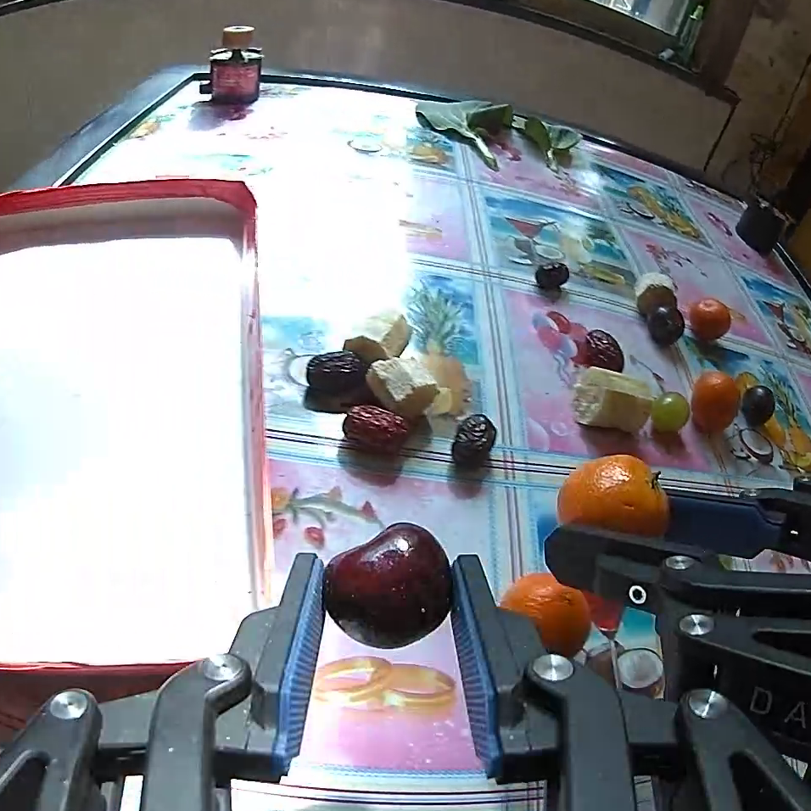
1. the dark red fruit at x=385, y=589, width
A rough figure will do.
3 centimetres
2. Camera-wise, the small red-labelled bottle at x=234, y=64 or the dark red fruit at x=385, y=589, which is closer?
The dark red fruit is nearer.
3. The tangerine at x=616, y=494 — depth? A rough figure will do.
Somewhere near 15 centimetres.
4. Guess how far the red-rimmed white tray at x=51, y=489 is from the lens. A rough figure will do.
About 19 centimetres from the camera.
